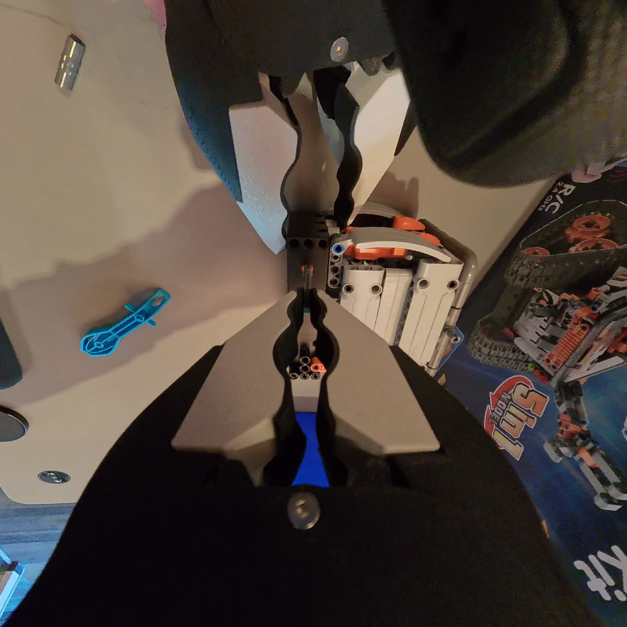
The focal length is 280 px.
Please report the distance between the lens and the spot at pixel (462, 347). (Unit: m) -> 0.280m.
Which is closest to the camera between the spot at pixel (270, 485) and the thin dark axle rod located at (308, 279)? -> The thin dark axle rod located at (308, 279).
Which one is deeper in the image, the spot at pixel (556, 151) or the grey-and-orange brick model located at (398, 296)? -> The grey-and-orange brick model located at (398, 296).
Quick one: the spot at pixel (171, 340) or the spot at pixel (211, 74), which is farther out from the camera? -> The spot at pixel (171, 340).
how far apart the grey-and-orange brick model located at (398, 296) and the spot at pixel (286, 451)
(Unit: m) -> 0.221m.
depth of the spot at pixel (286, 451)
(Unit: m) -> 0.295m.
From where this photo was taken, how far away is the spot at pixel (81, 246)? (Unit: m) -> 0.202m.
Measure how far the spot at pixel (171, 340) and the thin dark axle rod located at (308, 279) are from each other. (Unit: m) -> 0.180m.
